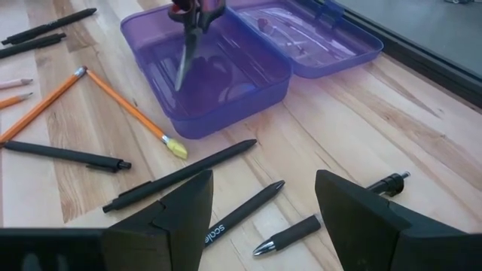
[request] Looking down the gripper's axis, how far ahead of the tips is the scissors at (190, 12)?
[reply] 24 centimetres
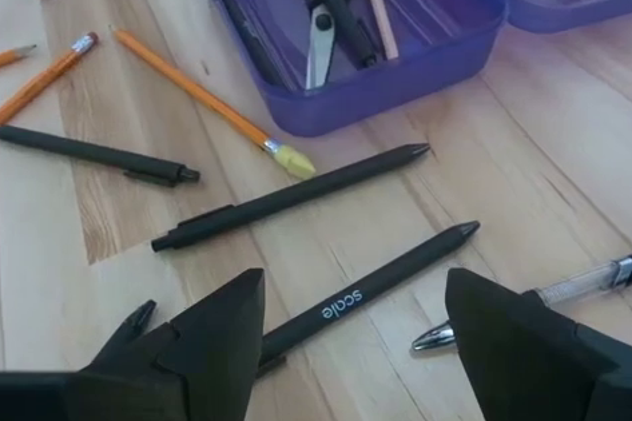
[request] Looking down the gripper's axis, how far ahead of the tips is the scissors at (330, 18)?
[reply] 21 centimetres
